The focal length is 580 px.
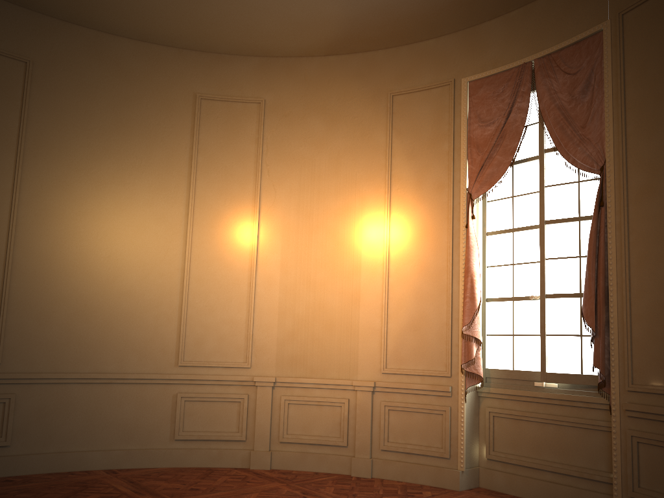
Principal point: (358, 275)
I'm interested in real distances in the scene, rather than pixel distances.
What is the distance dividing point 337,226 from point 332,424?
196cm

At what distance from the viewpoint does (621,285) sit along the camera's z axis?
4127 mm

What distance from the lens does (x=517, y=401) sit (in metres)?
4.98

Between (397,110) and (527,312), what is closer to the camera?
(527,312)

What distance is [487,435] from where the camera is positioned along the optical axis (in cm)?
514

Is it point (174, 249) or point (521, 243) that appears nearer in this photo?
point (521, 243)

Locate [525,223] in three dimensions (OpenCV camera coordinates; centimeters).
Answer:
(148, -46, 510)

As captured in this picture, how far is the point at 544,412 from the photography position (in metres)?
4.78

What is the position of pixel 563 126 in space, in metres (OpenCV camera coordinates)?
(1.67, -1.22, 4.68)

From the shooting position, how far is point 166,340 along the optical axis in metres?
5.69

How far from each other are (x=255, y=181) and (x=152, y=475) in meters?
3.00

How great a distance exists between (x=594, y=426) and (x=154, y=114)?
504 cm

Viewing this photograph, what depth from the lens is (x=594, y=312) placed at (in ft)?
13.8

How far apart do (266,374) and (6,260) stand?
256 centimetres

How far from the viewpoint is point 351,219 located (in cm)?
580

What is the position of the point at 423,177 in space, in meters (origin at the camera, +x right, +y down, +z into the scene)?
(0.62, -0.95, 5.56)

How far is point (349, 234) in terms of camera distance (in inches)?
228

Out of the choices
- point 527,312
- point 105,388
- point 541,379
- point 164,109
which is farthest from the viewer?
point 164,109

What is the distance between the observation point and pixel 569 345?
460 cm

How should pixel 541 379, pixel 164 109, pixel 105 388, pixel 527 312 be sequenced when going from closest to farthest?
pixel 541 379
pixel 527 312
pixel 105 388
pixel 164 109

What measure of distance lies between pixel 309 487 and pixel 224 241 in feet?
8.38

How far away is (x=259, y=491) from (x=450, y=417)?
1.76m
